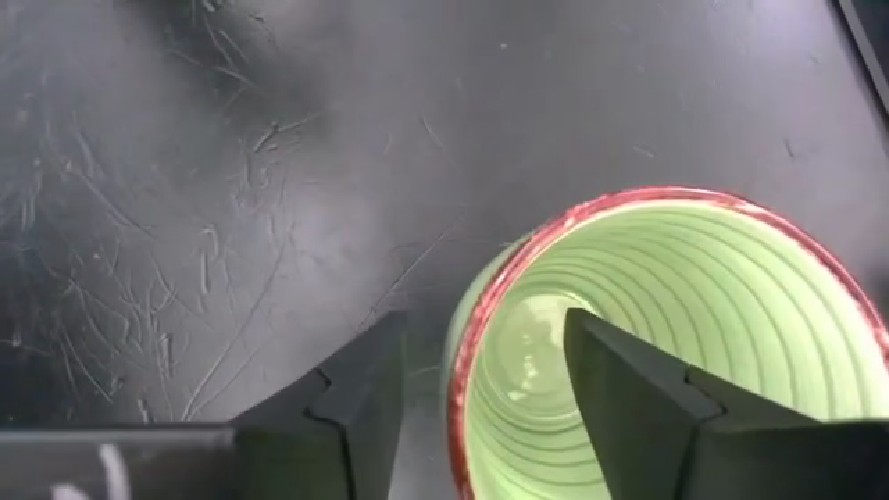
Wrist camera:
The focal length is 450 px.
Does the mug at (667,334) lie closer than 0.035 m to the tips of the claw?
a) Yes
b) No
b
